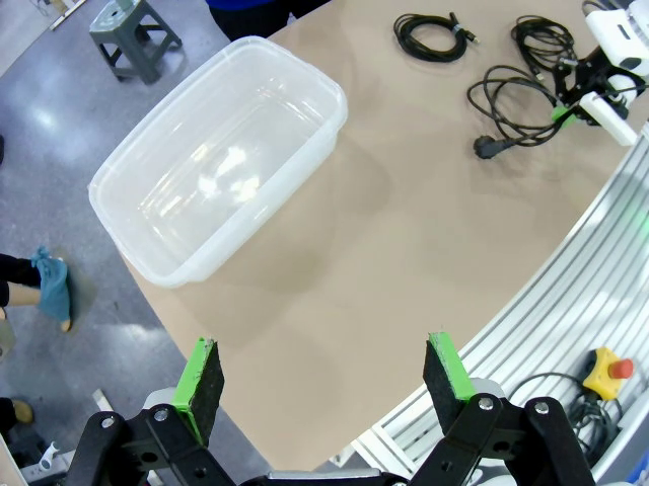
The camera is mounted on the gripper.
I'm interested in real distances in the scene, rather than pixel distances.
Prompt: Any idea how far point (162, 374) is from point (488, 216)?
Response: Around 1399 millimeters

Prompt: Point (569, 322) vs point (261, 266): how much deeper into the scene is the first?
Response: Around 81 millimeters

Prompt: What is the distance between the camera and point (162, 374)?
Response: Around 1388 millimeters

Prompt: Along the viewing direction, how far away is point (188, 49)?
Response: Around 1722 millimeters

Prompt: Quick one: depth of point (286, 91)?
Response: Around 517 millimeters

Prompt: How far does point (247, 56) lie from the point of view of this shot?
Response: Around 472 millimeters

Prompt: How far is point (488, 216) from me, looking through this camera?
Response: Around 493 millimeters

